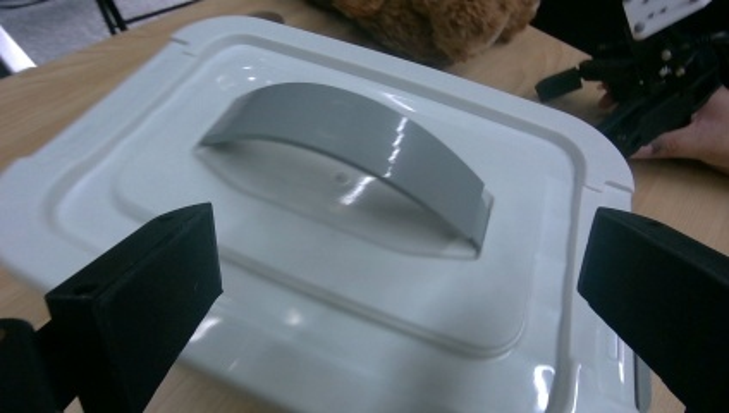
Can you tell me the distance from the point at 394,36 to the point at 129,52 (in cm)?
28.3

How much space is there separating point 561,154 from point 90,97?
0.410m

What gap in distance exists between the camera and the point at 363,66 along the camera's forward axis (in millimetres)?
226

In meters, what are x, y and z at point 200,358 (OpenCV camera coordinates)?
(-0.052, 0.048, 0.118)

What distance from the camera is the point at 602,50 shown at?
352 millimetres

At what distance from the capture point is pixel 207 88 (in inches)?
8.43

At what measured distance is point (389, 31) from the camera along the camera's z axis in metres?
0.384

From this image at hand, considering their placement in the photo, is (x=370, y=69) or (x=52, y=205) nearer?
(x=52, y=205)

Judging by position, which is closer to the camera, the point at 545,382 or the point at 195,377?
the point at 545,382

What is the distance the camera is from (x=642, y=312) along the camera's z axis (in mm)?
73

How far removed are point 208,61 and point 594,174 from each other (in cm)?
22.9

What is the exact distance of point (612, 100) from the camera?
1.176 ft

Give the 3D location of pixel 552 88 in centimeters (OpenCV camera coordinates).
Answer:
(19.1, -12.0, 37.8)

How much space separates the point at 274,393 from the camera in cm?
11.9

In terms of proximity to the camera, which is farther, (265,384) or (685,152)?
(685,152)

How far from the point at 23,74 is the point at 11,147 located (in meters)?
0.100

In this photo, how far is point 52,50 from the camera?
1.323m
